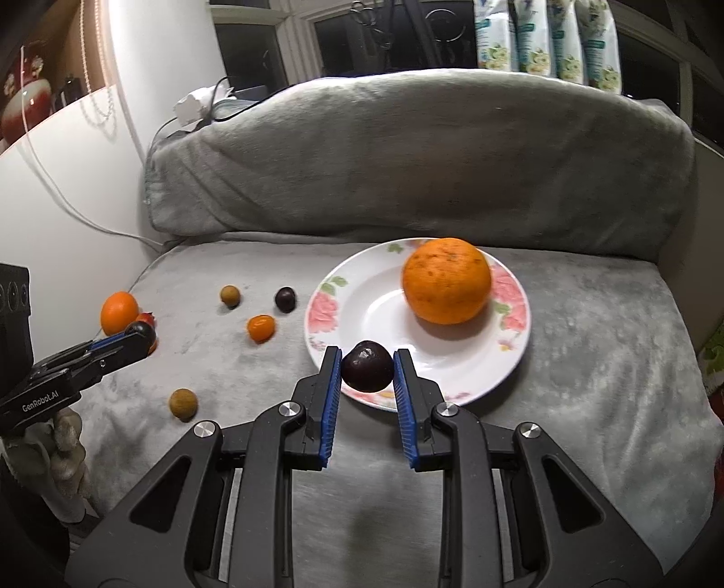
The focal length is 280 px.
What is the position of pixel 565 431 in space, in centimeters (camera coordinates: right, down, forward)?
(13.5, 9.8, 13.1)

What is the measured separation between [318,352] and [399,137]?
208mm

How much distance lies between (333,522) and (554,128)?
0.361 meters

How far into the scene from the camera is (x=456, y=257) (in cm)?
19.8

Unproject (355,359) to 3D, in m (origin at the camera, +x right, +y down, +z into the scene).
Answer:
(-0.004, 0.031, 0.115)

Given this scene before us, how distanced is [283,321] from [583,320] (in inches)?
11.37

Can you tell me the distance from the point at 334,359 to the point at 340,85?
0.880 feet

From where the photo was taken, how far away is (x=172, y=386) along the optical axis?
0.224 m

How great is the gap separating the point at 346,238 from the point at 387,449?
26.2 centimetres

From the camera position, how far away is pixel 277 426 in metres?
0.069

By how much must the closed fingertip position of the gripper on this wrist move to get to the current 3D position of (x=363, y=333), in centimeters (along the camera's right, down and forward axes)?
(-0.1, 0.4, 10.4)

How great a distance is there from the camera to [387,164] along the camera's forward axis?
0.263 m

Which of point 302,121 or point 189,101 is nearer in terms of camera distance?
point 302,121

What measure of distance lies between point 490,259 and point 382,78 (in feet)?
0.678

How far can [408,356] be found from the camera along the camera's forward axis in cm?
11.3

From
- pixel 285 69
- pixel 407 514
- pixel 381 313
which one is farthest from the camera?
pixel 285 69

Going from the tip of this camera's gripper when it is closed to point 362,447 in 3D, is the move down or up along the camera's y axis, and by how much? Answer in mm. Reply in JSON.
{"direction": "down", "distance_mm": 72}

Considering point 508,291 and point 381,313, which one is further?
point 381,313

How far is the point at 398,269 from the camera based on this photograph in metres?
0.271

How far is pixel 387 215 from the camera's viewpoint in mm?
307

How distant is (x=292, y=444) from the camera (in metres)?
0.067

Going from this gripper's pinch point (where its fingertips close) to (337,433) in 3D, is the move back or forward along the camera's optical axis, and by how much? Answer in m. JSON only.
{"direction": "forward", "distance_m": 0.046}

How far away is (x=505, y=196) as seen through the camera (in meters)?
0.253

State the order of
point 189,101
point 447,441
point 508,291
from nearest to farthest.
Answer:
point 447,441 → point 508,291 → point 189,101

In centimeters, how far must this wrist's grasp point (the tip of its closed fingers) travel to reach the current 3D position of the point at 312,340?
8.6

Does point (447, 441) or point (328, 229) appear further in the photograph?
point (328, 229)

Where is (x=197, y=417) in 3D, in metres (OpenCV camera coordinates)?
(-0.148, 0.117, 0.195)
